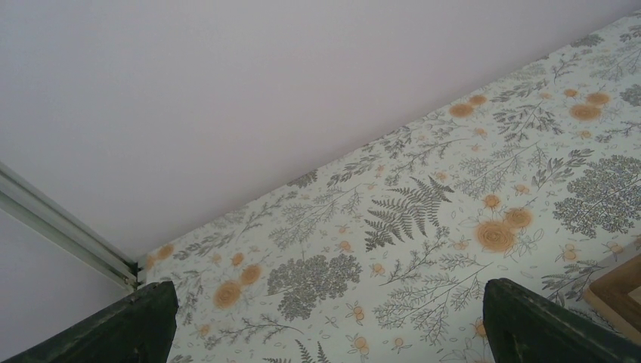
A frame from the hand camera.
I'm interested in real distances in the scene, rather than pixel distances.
distance point (383,258) to point (265,29)	13.5 inches.
point (265,29) z-depth	17.2 inches.
point (249,70) camera range	18.1 inches.
